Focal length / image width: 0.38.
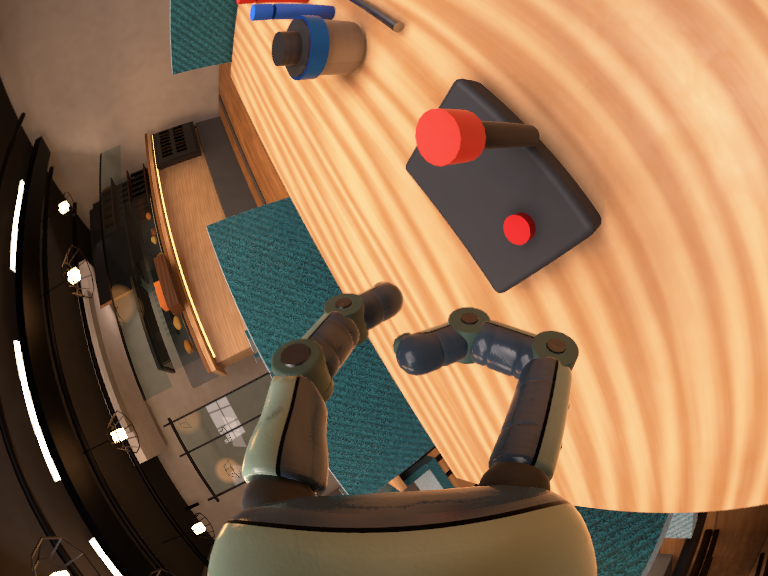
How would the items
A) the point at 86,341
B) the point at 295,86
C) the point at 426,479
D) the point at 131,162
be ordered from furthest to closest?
the point at 131,162, the point at 86,341, the point at 426,479, the point at 295,86

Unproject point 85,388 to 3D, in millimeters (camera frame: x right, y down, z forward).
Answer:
(-4667, 1571, 2579)

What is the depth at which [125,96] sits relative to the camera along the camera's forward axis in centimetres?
280.6

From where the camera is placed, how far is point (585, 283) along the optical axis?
230mm

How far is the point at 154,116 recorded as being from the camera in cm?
364.3

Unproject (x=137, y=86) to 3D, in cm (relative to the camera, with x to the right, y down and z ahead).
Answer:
(-431.2, -352.5, 283.3)

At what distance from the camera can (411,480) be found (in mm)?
1440

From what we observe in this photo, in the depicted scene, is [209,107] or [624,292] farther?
[209,107]

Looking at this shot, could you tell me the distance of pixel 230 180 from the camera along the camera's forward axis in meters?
4.237

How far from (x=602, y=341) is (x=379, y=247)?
36.9 cm

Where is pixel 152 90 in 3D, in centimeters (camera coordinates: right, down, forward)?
(-417.5, -356.2, 313.7)

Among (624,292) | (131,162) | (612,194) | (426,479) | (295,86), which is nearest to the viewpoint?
(612,194)

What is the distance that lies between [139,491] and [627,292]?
5656 mm

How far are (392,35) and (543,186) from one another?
0.274m

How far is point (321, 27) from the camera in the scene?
9.99 inches

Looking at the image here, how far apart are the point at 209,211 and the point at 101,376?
3398mm

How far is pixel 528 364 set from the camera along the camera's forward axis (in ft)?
0.183

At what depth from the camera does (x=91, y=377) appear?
289.3cm

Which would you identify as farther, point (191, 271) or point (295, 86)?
point (191, 271)

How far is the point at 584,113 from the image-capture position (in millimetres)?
165

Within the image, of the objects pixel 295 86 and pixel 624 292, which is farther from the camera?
pixel 295 86

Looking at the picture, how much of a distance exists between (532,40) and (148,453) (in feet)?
18.599

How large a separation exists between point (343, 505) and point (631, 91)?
277 mm
